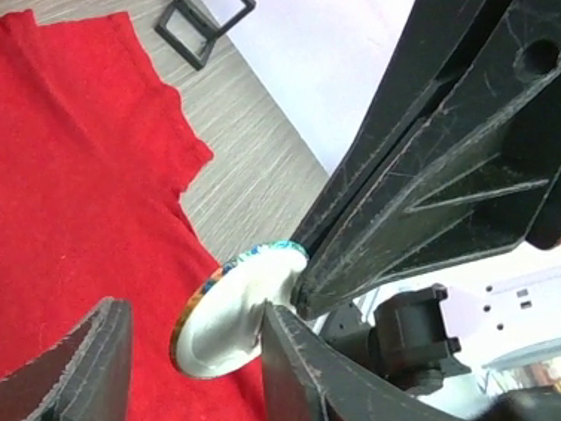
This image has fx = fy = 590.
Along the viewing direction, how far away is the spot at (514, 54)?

0.144 metres.

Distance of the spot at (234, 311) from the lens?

0.137 metres.

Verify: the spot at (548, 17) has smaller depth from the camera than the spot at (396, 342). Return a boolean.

True

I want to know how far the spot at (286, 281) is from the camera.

0.148 metres.

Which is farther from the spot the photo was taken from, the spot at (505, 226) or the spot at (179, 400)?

The spot at (179, 400).

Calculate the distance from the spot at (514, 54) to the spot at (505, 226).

0.060 metres.

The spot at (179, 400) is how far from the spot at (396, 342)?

0.202 metres.

